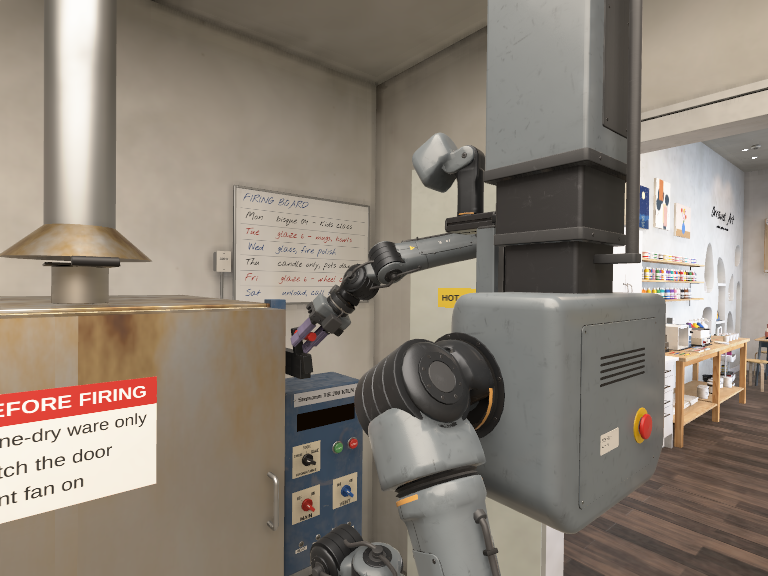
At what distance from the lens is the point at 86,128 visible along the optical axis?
1.041 meters

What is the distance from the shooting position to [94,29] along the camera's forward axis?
3.443ft

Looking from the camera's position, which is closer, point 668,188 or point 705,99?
point 705,99

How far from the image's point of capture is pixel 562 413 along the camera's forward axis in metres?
0.457

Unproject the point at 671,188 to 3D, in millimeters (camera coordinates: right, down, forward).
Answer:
(3895, -1348, 5889)

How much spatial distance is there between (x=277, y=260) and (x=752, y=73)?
1.944 metres

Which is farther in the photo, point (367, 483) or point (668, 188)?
point (668, 188)

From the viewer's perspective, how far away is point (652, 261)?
513.9cm

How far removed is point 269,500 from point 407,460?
0.797 meters

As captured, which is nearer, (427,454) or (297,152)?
(427,454)

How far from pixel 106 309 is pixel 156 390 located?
21.1 centimetres

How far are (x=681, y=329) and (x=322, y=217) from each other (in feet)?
15.454

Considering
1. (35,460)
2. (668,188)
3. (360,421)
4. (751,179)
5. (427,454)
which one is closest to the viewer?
(427,454)

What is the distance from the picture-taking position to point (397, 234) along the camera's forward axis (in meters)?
2.481

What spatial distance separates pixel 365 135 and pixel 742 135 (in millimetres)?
6705

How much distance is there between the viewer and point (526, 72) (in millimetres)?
573

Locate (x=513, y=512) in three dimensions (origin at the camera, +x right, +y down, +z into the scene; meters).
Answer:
(0.512, 0.887, 1.717)

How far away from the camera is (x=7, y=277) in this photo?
5.149 ft

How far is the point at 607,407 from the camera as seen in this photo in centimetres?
52.1

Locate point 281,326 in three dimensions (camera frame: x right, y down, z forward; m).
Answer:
(-0.253, 0.095, 1.073)

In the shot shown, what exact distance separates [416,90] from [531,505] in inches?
90.40

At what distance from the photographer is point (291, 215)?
7.451ft

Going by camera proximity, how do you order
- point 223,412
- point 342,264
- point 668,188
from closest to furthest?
1. point 223,412
2. point 342,264
3. point 668,188
